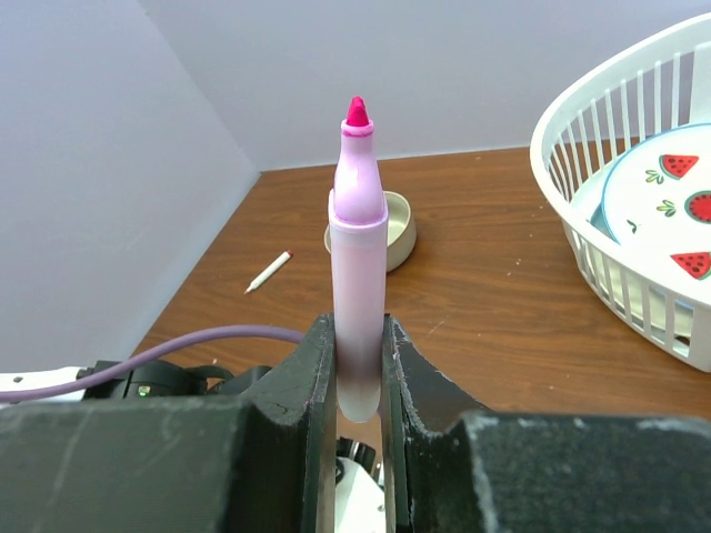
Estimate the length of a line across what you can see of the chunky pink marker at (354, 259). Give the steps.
Physical size ≈ 1.4 cm
Edge pixels: (331, 259), (386, 259)
Size in pixels = 386 - 331 = 55 px
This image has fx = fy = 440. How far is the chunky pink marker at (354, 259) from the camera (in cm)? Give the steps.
Depth = focal length × physical size / size in pixels = 440 × 1.4 / 55 = 11.2 cm
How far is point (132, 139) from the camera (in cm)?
82.9
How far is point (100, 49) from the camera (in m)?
0.769
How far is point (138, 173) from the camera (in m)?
0.842
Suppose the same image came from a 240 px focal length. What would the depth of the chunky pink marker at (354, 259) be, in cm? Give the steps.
Depth = focal length × physical size / size in pixels = 240 × 1.4 / 55 = 6.1 cm
